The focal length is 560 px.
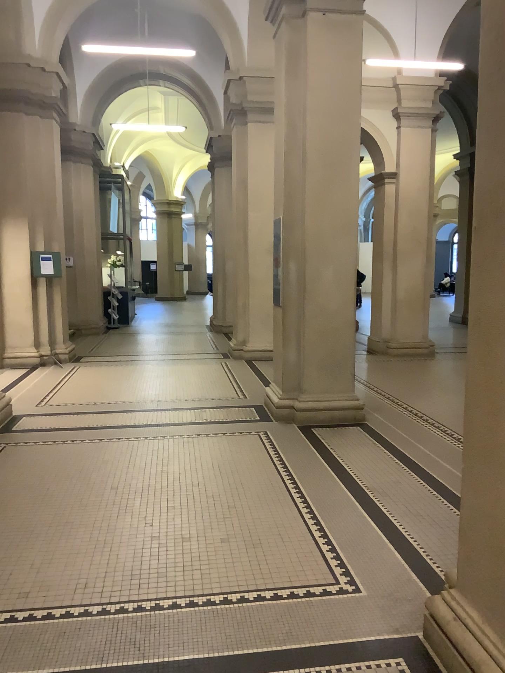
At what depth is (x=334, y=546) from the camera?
3.09 meters

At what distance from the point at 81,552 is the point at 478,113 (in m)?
2.83

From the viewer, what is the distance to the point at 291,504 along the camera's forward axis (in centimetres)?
365

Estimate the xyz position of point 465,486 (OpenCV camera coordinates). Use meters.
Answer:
(0.83, 0.61, 2.17)

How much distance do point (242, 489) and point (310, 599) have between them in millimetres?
1360

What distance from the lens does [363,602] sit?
2.59m

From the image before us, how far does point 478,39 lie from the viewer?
6.66 feet

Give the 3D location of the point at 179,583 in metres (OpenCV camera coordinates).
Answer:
(-0.36, 1.25, 2.74)

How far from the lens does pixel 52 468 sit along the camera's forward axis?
428 centimetres

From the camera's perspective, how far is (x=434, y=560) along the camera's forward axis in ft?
9.78

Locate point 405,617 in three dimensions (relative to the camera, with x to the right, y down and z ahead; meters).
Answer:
(0.68, 1.28, 2.49)

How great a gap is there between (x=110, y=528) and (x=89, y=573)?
0.48 metres

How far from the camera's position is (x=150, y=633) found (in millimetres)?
2371

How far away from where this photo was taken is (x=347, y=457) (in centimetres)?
455

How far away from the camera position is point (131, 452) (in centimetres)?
466

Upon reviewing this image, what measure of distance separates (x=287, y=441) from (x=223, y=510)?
1.49 metres
